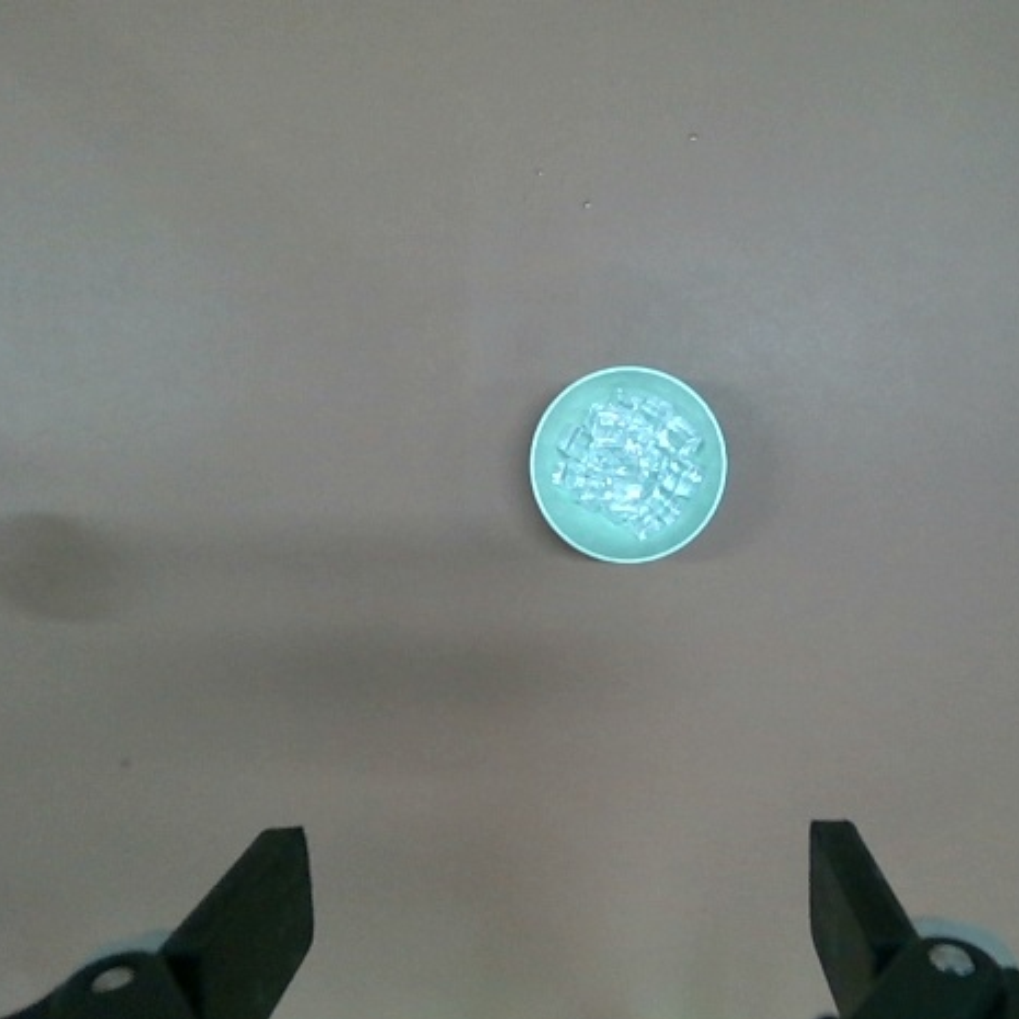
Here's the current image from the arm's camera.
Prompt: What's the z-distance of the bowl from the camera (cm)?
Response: 61.5cm

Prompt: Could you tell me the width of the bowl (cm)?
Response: 13.8cm

